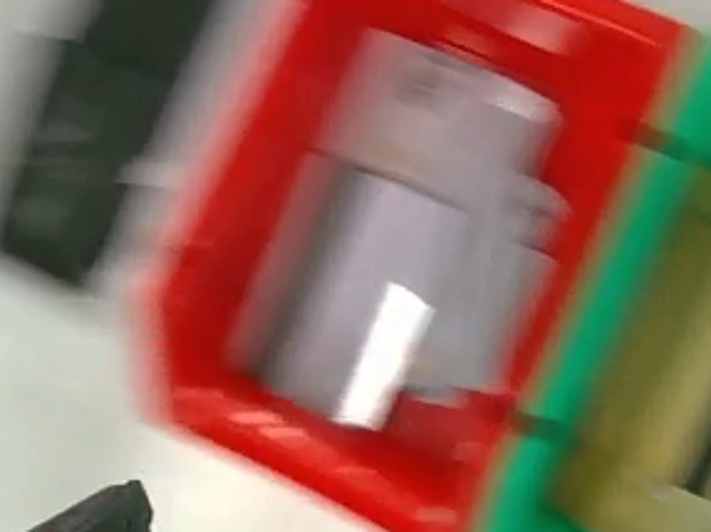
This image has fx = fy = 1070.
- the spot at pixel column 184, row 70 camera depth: 41.2cm
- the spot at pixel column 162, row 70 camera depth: 41.4cm
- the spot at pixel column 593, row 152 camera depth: 37.3cm
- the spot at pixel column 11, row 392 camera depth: 42.6cm
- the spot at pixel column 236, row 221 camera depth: 34.9cm
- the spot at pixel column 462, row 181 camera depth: 37.9cm
